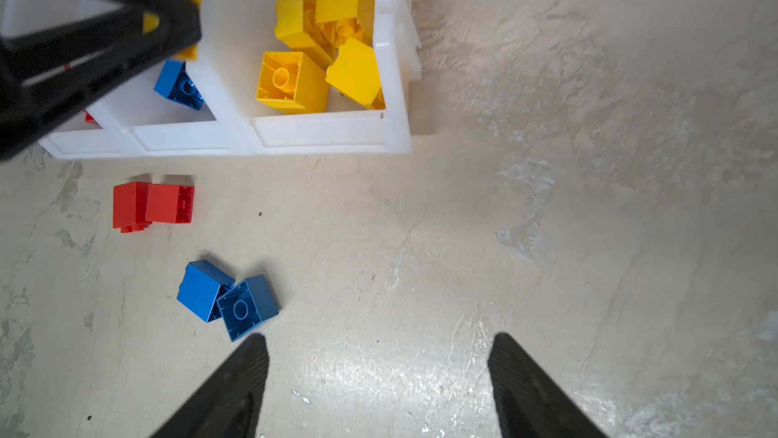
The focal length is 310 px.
(1) How far are the gripper fingertips from the containers at pixel (184, 142)? (Unit: inches)
Solution: The fingertips are 8.7 inches from the containers at pixel (184, 142).
